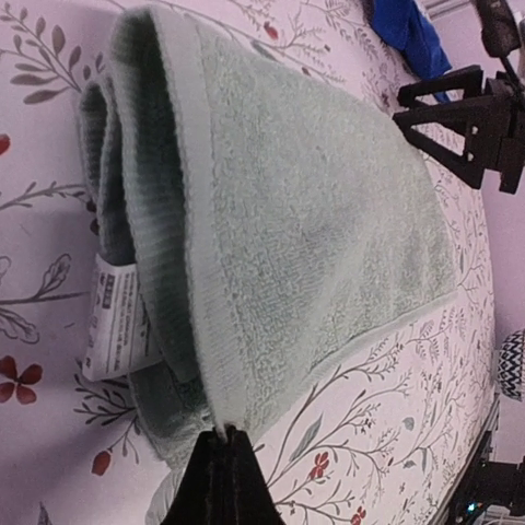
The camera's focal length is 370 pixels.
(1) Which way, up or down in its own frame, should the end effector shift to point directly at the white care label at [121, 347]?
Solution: up
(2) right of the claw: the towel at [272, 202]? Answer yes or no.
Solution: yes
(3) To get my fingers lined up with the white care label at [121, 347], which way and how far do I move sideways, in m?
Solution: 0.028 m to the left
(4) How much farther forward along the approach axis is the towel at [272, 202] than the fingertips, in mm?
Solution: 64 mm
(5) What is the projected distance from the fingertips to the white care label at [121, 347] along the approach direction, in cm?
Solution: 1.5 cm
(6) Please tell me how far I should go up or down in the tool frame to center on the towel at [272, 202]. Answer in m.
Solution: 0.048 m up
